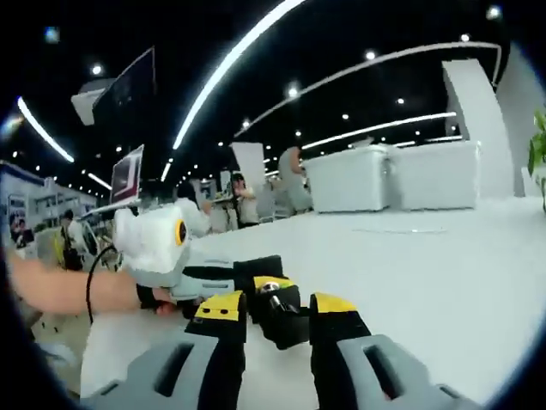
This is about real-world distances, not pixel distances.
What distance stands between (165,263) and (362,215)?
707mm

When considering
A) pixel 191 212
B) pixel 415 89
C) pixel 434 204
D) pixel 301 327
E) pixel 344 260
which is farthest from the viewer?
pixel 415 89

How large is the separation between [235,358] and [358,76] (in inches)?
153.57

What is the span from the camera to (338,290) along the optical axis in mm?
193

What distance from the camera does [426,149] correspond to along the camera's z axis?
1.458 ft

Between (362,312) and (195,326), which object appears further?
(362,312)

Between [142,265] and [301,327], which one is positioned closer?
[301,327]

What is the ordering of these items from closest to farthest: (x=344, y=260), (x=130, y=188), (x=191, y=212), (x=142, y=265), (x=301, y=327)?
1. (x=301, y=327)
2. (x=142, y=265)
3. (x=344, y=260)
4. (x=130, y=188)
5. (x=191, y=212)

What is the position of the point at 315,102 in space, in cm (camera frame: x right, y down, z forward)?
(95.5, -235.6, 362.1)

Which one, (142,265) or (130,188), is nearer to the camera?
(142,265)

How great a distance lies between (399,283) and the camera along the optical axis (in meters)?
0.166

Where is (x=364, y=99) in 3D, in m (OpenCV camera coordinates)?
(2.062, -2.434, 3.255)

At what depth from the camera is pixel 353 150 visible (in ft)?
2.263

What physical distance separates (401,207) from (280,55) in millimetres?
2783

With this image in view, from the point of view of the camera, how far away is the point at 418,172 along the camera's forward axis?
0.498 m

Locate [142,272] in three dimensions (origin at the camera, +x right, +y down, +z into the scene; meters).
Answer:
(-0.121, 0.062, 0.128)

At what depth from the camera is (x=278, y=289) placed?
15.4 cm

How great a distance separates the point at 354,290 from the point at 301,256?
0.162m

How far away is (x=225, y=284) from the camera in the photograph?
0.167 m

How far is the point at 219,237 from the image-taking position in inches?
24.78

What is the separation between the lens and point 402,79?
7.423 feet

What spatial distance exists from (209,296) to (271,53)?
3.055 m

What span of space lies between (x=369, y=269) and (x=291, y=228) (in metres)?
0.417
